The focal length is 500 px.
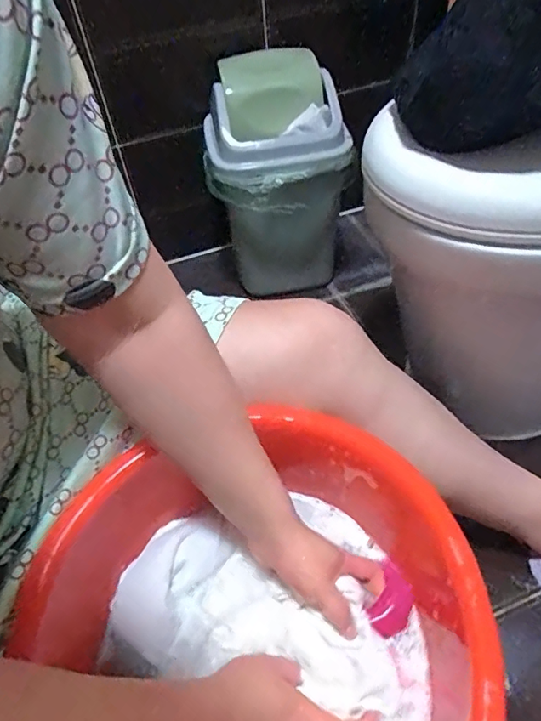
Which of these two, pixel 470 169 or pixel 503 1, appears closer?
pixel 470 169

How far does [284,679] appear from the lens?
0.417 metres

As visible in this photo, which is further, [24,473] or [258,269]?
[258,269]

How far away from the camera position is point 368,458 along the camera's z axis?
43.7 cm

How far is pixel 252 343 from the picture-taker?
0.488 meters

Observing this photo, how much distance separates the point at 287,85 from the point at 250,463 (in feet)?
2.343

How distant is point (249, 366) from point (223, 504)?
134mm

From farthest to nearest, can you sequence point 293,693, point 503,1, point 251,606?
point 503,1, point 251,606, point 293,693

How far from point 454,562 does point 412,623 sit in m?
0.124

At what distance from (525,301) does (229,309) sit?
310 millimetres

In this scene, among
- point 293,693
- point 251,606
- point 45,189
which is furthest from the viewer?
point 251,606

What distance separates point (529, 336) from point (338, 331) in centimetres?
25.5

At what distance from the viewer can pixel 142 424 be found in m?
0.386

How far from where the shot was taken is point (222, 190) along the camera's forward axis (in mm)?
854

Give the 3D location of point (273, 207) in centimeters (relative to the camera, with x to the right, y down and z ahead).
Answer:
(0.5, -25.4, 82.4)

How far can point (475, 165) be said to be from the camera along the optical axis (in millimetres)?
450

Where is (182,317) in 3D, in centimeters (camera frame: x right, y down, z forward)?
(-6.6, -3.2, 37.1)

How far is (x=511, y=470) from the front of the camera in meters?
0.583

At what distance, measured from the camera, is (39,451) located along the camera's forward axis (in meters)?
0.451

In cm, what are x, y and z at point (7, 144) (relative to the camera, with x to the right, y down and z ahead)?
(-12.9, -10.6, 24.2)

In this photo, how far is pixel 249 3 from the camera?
88.2cm

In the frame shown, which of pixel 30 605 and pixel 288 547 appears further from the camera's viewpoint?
pixel 288 547

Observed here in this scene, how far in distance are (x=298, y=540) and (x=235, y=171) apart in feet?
1.990
